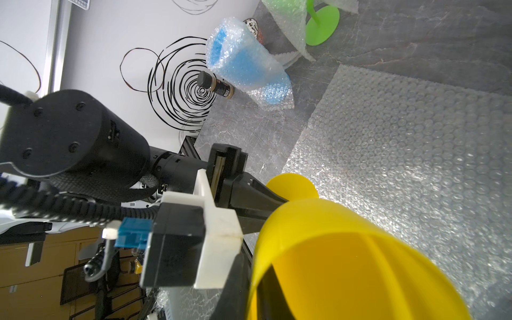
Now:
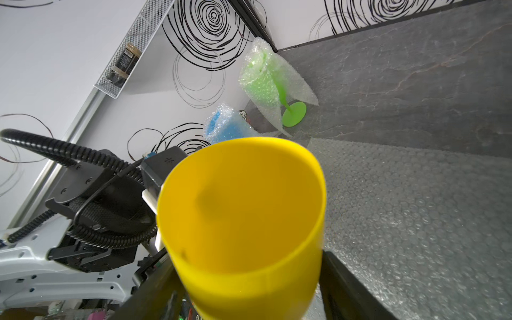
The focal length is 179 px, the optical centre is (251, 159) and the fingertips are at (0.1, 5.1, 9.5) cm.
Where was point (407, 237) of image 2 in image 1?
[428, 193]
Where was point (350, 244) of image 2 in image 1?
[364, 191]
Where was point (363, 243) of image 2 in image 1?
[378, 192]
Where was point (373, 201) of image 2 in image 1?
[401, 152]
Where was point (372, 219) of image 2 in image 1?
[395, 171]
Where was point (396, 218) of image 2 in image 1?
[423, 172]
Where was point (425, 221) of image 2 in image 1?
[456, 179]
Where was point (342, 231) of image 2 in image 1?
[359, 179]
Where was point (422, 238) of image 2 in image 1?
[445, 195]
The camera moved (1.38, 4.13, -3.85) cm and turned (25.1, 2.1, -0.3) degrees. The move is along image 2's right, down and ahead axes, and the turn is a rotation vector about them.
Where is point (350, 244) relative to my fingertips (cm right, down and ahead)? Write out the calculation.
Same point in image 1: (364, 191)
Lens distortion: small, but non-square pixels can throw off triangulation
Estimated depth: about 28.1 cm
Right of the camera: about 15.6 cm
Down from the camera: about 12.4 cm
Offset = (right, down, depth) - fingertips = (15.6, 12.4, 28.1) - (0.1, 5.1, 9.5) = (15.5, 7.3, 18.6) cm
Is that point where the fingertips would close? no
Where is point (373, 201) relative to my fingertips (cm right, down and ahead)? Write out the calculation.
Same point in image 1: (401, 152)
Lens distortion: small, but non-square pixels can throw off triangulation
Estimated depth: about 28.3 cm
Right of the camera: about 19.4 cm
Down from the camera: about 6.3 cm
Offset = (right, down, depth) - fingertips = (19.4, 6.3, 28.3) - (0.1, 5.1, 9.5) = (19.3, 1.2, 18.8) cm
Is that point where the fingertips would close? no
